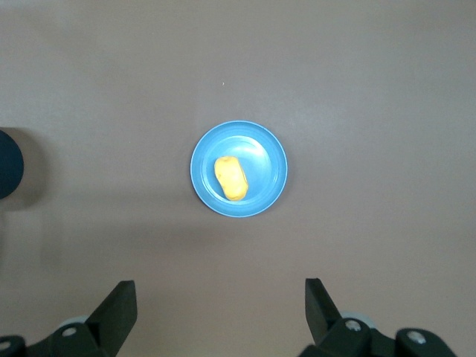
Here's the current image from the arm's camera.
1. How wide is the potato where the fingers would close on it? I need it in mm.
~51 mm
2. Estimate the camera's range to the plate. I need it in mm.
~592 mm
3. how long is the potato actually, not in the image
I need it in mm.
~89 mm
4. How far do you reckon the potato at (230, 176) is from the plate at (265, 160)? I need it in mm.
~85 mm
